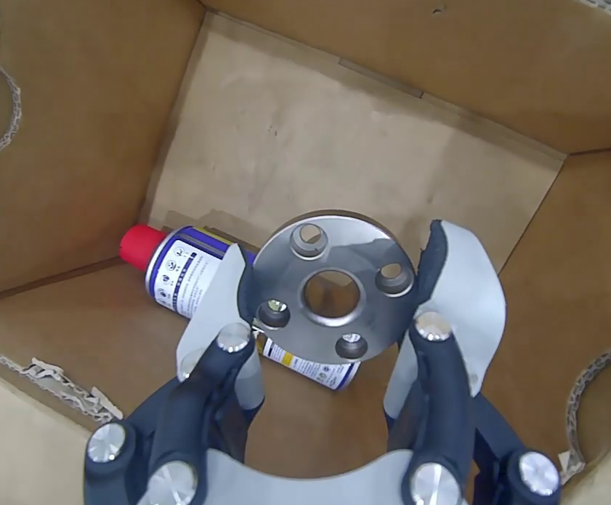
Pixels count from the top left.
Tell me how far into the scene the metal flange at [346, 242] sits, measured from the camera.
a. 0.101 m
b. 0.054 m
a
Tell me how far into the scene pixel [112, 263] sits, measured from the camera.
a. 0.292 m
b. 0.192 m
a
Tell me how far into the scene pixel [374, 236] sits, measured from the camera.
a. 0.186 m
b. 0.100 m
b
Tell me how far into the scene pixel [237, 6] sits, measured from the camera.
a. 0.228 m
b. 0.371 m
a
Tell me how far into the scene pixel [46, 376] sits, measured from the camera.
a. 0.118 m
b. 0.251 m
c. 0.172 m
c
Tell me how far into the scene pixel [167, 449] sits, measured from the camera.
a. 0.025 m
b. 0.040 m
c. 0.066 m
c
